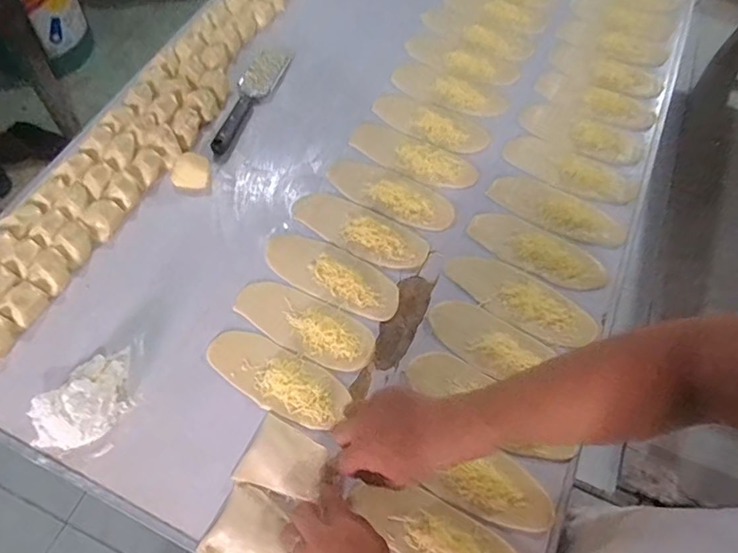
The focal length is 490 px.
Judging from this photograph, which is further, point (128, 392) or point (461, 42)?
point (461, 42)

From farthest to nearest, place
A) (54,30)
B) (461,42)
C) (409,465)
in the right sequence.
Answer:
(54,30)
(461,42)
(409,465)

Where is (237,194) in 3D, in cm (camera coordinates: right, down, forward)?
(-18.9, -11.7, 69.7)

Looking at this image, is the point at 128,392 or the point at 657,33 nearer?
the point at 128,392

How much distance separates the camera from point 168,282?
634 millimetres

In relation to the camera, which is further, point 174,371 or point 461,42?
point 461,42

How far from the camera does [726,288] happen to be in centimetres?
145.4

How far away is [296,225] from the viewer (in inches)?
27.02

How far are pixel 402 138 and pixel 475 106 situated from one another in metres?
0.131

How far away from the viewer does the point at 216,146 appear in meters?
0.710

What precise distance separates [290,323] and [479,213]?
1.004ft

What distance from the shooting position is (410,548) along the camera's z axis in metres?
0.504

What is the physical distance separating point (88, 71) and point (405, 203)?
1.755 meters

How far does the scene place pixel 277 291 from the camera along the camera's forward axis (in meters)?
0.627

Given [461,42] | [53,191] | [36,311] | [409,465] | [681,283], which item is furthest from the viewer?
[681,283]

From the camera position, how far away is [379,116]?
787 mm

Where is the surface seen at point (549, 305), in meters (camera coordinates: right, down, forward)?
(0.227, 0.037, 0.636)

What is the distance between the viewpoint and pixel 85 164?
666mm

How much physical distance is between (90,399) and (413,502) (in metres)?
0.363

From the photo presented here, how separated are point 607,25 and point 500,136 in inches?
14.19

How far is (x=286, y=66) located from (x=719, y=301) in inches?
54.19

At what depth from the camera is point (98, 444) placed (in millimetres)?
534

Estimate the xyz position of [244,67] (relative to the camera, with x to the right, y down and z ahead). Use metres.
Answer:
(-0.205, -0.342, 0.804)
